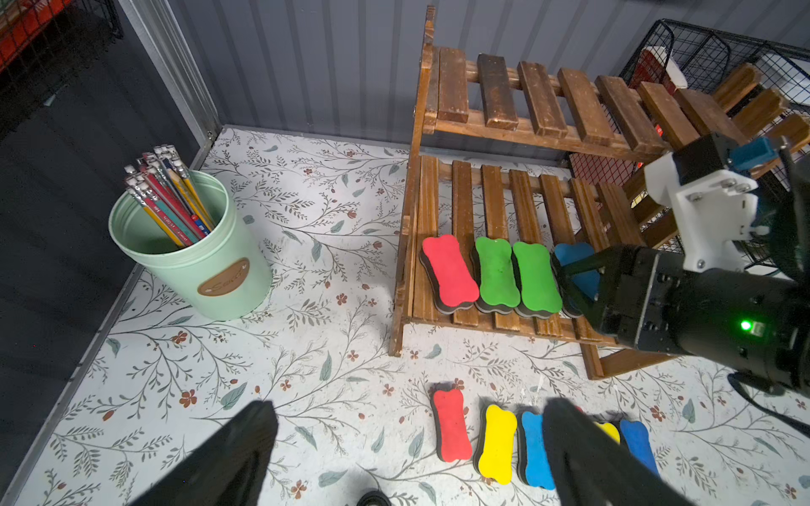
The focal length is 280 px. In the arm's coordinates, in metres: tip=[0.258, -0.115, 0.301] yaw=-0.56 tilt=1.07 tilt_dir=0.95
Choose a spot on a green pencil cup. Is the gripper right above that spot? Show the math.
Green pencil cup: at (217, 273)
Going straight down, the gripper lands at: (378, 445)
Offset right in the image ≈ -0.183 m
Offset up in the image ≈ 0.144 m
Image right, in the arm's axes = (cos(yaw), sin(yaw)) = (cos(-0.56), sin(-0.56)) = (0.847, -0.531)
Image up, in the arm's axes = (-sin(yaw), cos(yaw)) = (0.531, 0.847)
Move = offset right * image right + offset up * image up = -0.183 * (0.847, -0.531) + 0.144 * (0.531, 0.847) = (-0.079, 0.219) m
Goal = tip + move = (0.258, -0.115) + (-0.079, 0.219) = (0.179, 0.104) m
Distance to move = sqrt((-0.079)^2 + 0.219^2) = 0.233 m
Lined up (within 0.02 m)? 0.233 >= 0.02, so no
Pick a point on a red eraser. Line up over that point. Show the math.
Red eraser: at (454, 448)
Going straight down, the gripper lands at: (378, 445)
Offset right in the image ≈ 0.086 m
Offset up in the image ≈ -0.004 m
Image right, in the arm's axes = (cos(yaw), sin(yaw)) = (cos(-0.56), sin(-0.56)) = (0.847, -0.531)
Image up, in the arm's axes = (-sin(yaw), cos(yaw)) = (0.531, 0.847)
Move = offset right * image right + offset up * image up = 0.086 * (0.847, -0.531) + (-0.004) * (0.531, 0.847) = (0.071, -0.049) m
Goal = tip + move = (0.258, -0.115) + (0.071, -0.049) = (0.329, -0.164) m
Distance to move = sqrt(0.071^2 + (-0.049)^2) = 0.086 m
Lined up already (within 0.02 m)? 0.086 >= 0.02, so no
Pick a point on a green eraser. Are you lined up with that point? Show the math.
Green eraser: at (541, 301)
Going straight down, the gripper lands at: (378, 445)
Offset right in the image ≈ 0.140 m
Offset up in the image ≈ 0.100 m
Image right, in the arm's axes = (cos(yaw), sin(yaw)) = (cos(-0.56), sin(-0.56)) = (0.847, -0.531)
Image up, in the arm's axes = (-sin(yaw), cos(yaw)) = (0.531, 0.847)
Move = offset right * image right + offset up * image up = 0.140 * (0.847, -0.531) + 0.100 * (0.531, 0.847) = (0.172, 0.010) m
Goal = tip + move = (0.258, -0.115) + (0.172, 0.010) = (0.430, -0.105) m
Distance to move = sqrt(0.172^2 + 0.010^2) = 0.172 m
Lined up (within 0.02 m)? 0.172 >= 0.02, so no
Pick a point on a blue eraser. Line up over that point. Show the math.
Blue eraser: at (634, 431)
Going straight down, the gripper lands at: (378, 445)
Offset right in the image ≈ 0.316 m
Offset up in the image ≈ 0.013 m
Image right, in the arm's axes = (cos(yaw), sin(yaw)) = (cos(-0.56), sin(-0.56)) = (0.847, -0.531)
Image up, in the arm's axes = (-sin(yaw), cos(yaw)) = (0.531, 0.847)
Move = offset right * image right + offset up * image up = 0.316 * (0.847, -0.531) + 0.013 * (0.531, 0.847) = (0.275, -0.157) m
Goal = tip + move = (0.258, -0.115) + (0.275, -0.157) = (0.533, -0.272) m
Distance to move = sqrt(0.275^2 + (-0.157)^2) = 0.317 m
Lined up already (within 0.02 m)? 0.317 >= 0.02, so no
